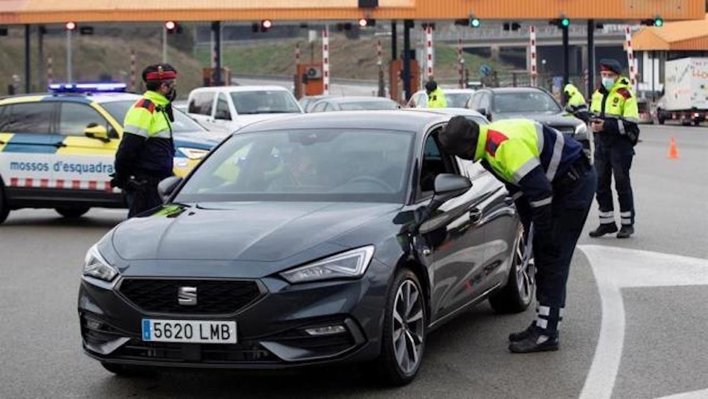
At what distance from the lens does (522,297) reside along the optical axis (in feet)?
31.0

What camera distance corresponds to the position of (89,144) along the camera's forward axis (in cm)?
1552

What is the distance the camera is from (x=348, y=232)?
271 inches

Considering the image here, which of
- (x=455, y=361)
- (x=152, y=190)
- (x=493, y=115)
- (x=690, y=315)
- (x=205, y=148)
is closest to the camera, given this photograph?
(x=455, y=361)

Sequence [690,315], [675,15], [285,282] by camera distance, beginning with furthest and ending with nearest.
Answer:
[675,15] > [690,315] > [285,282]

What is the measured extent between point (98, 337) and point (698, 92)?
4287 centimetres

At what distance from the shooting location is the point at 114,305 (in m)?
6.70

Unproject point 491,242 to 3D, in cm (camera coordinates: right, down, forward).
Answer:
(87, 27, 860)

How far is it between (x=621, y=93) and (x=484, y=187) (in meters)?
5.74

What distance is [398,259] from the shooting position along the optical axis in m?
6.93

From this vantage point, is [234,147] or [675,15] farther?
[675,15]

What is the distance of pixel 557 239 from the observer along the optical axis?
26.0ft

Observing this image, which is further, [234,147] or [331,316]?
[234,147]

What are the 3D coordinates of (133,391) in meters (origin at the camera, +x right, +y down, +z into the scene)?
(-1.16, 1.01, 7.13)

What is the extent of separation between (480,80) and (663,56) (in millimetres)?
14388

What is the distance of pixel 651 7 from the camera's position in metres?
45.3

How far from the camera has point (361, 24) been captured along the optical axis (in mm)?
43625

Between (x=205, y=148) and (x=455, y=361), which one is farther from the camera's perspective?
(x=205, y=148)

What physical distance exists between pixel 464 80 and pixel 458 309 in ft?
162

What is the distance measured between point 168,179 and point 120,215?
9162mm

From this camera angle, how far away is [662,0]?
45.7 metres

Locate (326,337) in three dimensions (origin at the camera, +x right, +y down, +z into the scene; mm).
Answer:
(-132, 662, 6531)

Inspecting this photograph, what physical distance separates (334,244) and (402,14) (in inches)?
1474
